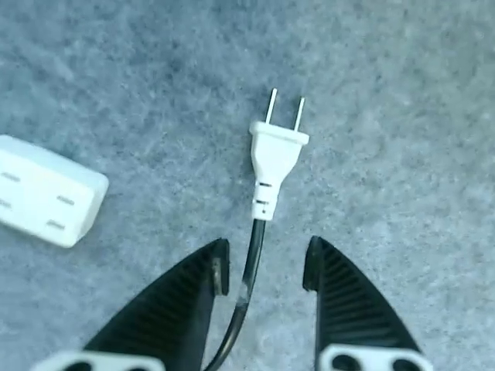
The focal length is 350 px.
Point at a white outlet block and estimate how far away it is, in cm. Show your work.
Position in the image: (46, 193)
Edge pixels: (25, 231), (57, 154)
Size in the image = √((57 - 25)² + (231 - 154)²) = 83 px
Real size ≈ 3.4 cm
Distance = focal length · real size / size in the image = 350 · 3.4 / 83 = 14.3 cm
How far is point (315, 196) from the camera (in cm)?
16.0
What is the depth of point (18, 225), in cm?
14.2
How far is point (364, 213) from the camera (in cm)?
16.3
